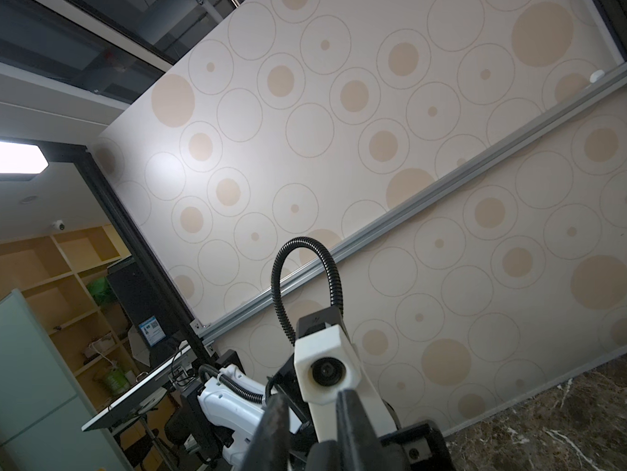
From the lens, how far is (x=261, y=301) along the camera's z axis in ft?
2.34

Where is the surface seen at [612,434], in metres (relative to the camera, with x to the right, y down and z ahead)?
(0.456, 0.284, 0.480)

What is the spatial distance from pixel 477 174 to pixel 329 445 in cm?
60.6

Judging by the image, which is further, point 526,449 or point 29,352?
point 29,352

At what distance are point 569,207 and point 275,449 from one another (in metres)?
0.75

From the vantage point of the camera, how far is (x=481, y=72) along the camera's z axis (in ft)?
1.96

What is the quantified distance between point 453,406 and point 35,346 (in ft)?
8.70

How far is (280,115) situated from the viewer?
0.66 metres

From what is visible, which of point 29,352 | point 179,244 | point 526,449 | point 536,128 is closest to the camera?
point 526,449

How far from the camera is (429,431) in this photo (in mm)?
195

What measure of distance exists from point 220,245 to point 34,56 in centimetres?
247.9

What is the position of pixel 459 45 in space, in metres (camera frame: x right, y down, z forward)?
(0.283, -0.343, 0.596)

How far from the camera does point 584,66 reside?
1.871 feet

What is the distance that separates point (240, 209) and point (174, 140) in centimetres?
20.8

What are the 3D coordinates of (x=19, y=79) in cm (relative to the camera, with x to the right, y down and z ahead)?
(-167.4, -83.2, 176.7)

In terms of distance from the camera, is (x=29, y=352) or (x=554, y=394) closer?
(x=554, y=394)

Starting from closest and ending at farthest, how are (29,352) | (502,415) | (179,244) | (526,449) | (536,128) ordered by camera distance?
(526,449)
(536,128)
(502,415)
(179,244)
(29,352)

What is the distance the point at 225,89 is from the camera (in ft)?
2.20

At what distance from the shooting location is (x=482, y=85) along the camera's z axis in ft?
1.97

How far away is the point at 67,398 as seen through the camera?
216.6 cm

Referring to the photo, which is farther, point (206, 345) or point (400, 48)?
point (206, 345)

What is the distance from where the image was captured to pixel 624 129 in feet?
1.89

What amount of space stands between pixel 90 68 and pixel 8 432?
253.1 centimetres
